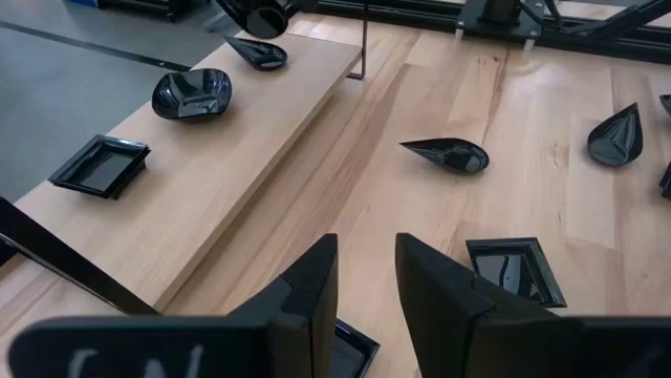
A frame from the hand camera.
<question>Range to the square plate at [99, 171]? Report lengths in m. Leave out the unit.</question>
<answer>0.314</answer>
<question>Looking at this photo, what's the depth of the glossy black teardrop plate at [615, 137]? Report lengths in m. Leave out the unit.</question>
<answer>0.370</answer>
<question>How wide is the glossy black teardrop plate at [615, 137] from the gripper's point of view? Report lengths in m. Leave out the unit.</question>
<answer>0.064</answer>
